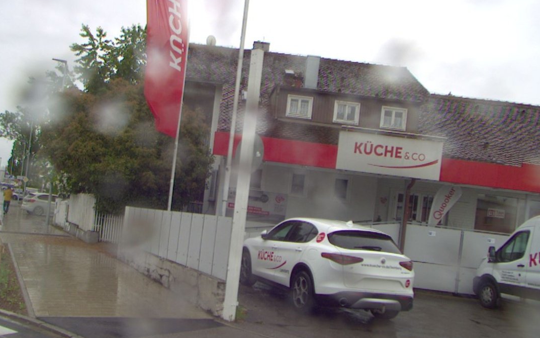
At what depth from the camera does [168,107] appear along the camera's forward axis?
11396mm

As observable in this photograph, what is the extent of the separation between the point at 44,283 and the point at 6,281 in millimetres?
665

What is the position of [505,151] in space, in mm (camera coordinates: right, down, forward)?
(8060, -530, 18724)

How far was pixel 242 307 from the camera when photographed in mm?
7945

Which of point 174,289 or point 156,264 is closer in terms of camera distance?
point 174,289

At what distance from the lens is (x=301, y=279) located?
8798 mm

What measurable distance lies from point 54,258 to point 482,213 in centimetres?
1781

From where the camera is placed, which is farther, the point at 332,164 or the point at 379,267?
the point at 332,164

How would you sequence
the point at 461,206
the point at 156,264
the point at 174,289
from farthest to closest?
the point at 461,206 > the point at 156,264 > the point at 174,289

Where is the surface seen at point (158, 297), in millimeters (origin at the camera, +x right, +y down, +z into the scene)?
(-1895, 2087, 8131)

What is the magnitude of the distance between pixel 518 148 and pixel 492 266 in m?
7.22

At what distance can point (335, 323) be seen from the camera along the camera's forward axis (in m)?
8.36

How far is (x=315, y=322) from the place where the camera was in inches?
322

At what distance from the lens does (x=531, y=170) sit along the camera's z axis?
14.5m

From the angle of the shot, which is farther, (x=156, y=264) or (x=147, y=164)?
(x=147, y=164)

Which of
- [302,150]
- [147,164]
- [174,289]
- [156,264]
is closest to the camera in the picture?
[174,289]

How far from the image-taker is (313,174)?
17.1 metres

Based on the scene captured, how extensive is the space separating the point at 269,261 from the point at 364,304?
2571mm

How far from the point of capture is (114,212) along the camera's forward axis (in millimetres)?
15988

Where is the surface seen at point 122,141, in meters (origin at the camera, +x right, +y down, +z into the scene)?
(-4.59, -0.83, 15.17)

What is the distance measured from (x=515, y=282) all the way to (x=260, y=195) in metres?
7.67

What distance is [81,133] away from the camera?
15.4m

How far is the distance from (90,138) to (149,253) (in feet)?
20.5
